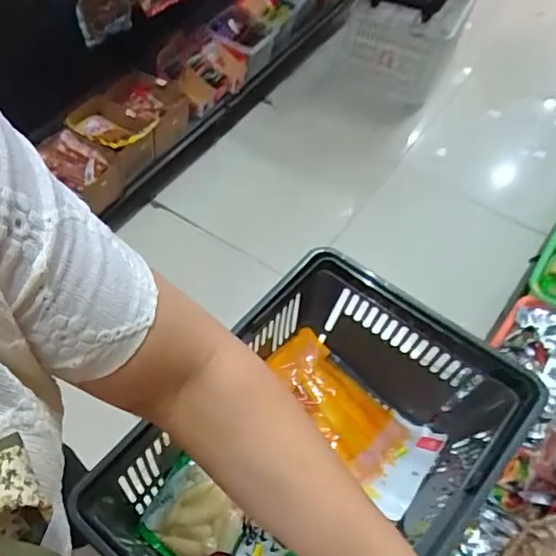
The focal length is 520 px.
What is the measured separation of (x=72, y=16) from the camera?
1294 millimetres

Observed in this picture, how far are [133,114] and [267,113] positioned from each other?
1.949 feet

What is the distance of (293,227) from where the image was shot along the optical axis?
7.056 ft

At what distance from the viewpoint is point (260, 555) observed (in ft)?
2.09

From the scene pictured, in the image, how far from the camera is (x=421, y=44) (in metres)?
1.92

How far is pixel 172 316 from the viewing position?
0.30 metres

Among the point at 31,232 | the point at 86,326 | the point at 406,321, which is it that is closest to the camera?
the point at 31,232

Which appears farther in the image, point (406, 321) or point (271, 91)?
point (271, 91)

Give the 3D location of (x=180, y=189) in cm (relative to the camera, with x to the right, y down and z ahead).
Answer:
(-39.1, -32.7, 200.9)

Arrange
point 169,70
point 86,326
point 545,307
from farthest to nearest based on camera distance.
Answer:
point 169,70
point 545,307
point 86,326

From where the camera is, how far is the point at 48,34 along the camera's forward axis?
1310mm

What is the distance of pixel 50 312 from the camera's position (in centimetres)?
21.7

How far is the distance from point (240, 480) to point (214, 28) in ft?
5.64

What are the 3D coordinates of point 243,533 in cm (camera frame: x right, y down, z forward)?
(-4.7, 33.6, 64.5)

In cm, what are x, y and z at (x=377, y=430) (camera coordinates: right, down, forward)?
(13.1, 21.7, 74.6)

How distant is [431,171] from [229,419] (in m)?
1.76

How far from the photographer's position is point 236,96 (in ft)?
5.91

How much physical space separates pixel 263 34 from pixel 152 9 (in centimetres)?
38.7

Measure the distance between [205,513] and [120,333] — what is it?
1.627 ft

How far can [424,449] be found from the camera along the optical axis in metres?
0.75

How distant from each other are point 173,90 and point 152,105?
0.267 feet

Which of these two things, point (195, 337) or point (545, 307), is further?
point (545, 307)

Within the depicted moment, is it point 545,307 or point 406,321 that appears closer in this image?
point 406,321
